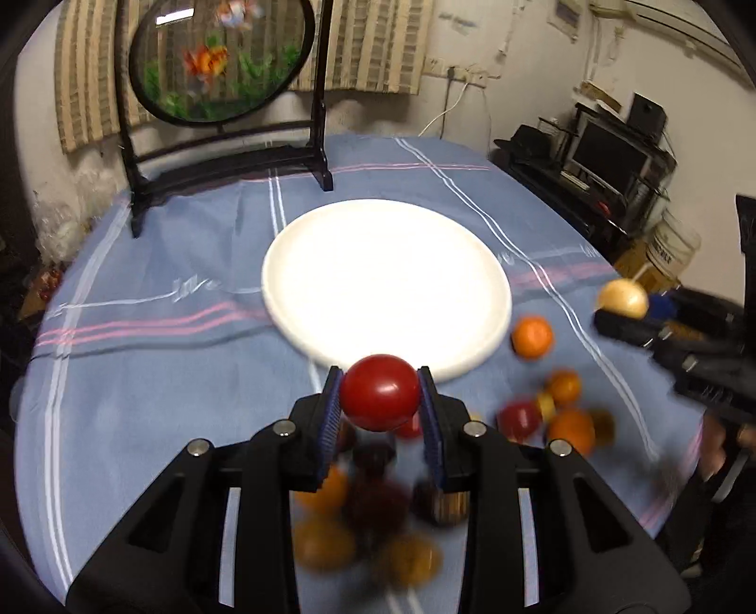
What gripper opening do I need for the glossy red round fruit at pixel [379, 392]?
30 mm
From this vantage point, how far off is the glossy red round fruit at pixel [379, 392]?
97 mm
